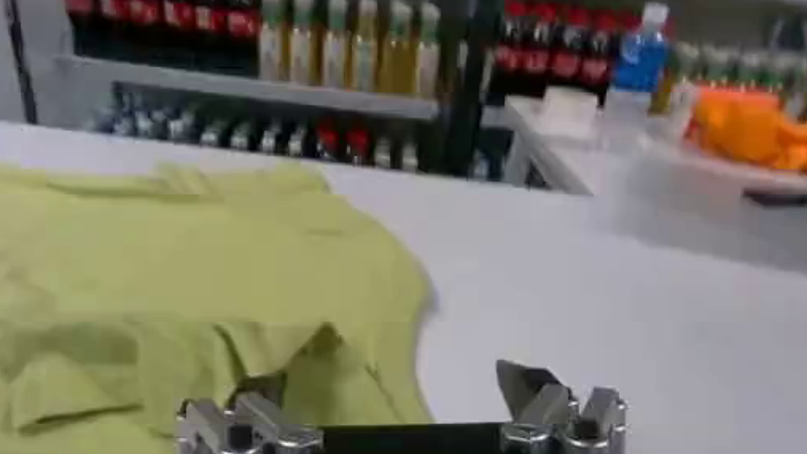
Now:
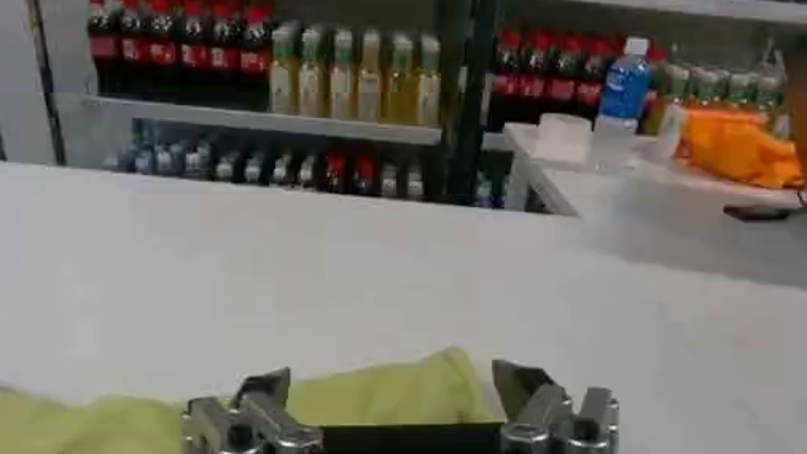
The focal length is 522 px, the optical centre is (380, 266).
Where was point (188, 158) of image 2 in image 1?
[171, 125]
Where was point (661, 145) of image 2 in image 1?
[671, 125]
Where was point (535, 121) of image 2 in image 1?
[540, 95]
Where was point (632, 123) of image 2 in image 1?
[645, 98]
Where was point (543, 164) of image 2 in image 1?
[548, 140]
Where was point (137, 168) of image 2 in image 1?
[116, 131]
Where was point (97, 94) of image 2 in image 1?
[73, 53]
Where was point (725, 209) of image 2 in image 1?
[744, 192]
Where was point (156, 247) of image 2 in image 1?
[124, 215]
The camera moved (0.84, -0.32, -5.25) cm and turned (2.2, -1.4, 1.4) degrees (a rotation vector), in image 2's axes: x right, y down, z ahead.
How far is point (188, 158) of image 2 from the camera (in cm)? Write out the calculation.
In image 1: (171, 125)
Lens distortion: small
With the camera's turn undone = (171, 125) rotated by (-2.2, 1.4, -1.4) degrees = (184, 152)
Disparity in y = 152 − 158 = -6 px, too small to triangulate
Depth by eye ≈ 133.9 cm
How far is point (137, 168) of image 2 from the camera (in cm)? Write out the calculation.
In image 1: (116, 131)
Lens distortion: small
With the camera's turn undone = (116, 131) rotated by (-2.2, 1.4, -1.4) degrees = (131, 160)
Disparity in y = 160 − 168 = -8 px, too small to triangulate
Depth by eye ≈ 134.8 cm
